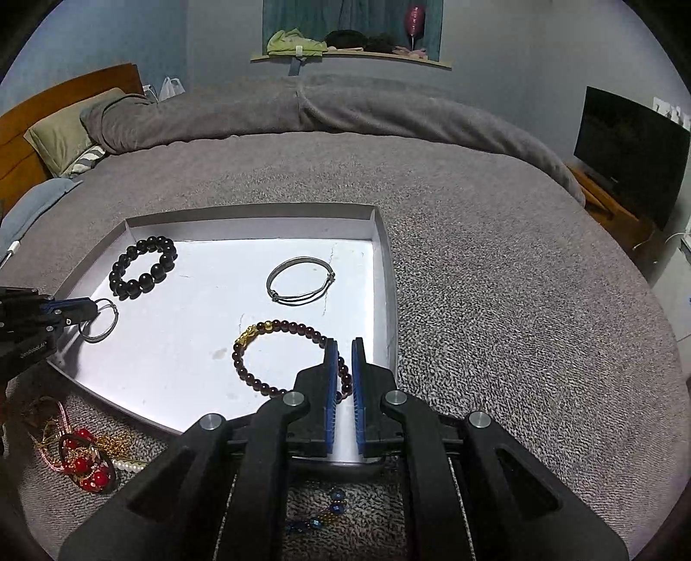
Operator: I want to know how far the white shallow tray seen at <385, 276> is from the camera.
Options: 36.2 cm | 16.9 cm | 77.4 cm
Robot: 16.9 cm
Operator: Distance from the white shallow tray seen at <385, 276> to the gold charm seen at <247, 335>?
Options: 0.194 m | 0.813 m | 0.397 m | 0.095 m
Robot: 0.095 m
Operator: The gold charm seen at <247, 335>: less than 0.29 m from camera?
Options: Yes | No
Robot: Yes
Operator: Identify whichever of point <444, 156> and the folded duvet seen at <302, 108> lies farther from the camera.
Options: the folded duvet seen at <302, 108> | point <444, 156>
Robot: the folded duvet seen at <302, 108>
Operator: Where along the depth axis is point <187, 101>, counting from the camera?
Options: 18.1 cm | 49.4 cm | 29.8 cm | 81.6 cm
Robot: 81.6 cm
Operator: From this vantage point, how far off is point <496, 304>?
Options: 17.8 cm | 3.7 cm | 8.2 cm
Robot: 17.8 cm
